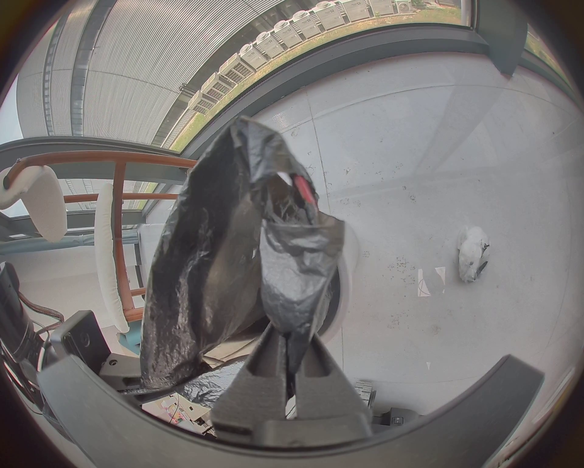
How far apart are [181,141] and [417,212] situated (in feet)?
3.182

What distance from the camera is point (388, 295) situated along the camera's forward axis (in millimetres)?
321

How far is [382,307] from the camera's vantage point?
32.9 cm

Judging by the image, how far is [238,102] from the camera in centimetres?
45.1

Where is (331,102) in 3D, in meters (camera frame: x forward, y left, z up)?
(0.344, -0.108, 0.357)

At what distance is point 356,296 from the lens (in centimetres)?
36.2

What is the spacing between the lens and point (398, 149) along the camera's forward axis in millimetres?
282

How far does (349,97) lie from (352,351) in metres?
0.692

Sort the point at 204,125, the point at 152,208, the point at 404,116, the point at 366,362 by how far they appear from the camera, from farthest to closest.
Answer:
the point at 152,208, the point at 204,125, the point at 366,362, the point at 404,116

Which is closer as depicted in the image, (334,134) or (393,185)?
(393,185)

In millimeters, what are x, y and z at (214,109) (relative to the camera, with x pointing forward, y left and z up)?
(485, 300, 490)

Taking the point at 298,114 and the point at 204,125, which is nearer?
the point at 298,114

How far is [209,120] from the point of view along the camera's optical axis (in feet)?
1.753

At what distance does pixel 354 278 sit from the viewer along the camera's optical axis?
0.363 meters

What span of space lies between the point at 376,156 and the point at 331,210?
0.167 m

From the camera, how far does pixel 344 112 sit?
13.05 inches

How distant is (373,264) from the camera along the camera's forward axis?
1.105 ft

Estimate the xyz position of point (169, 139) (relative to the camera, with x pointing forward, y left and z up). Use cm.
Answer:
(59.8, 61.0, 47.8)

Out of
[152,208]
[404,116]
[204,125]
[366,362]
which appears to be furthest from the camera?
[152,208]

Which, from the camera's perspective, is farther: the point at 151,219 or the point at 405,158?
the point at 151,219

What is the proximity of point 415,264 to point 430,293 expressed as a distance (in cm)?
8.0

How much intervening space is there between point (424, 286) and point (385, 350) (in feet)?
0.670

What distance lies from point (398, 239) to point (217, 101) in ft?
2.392
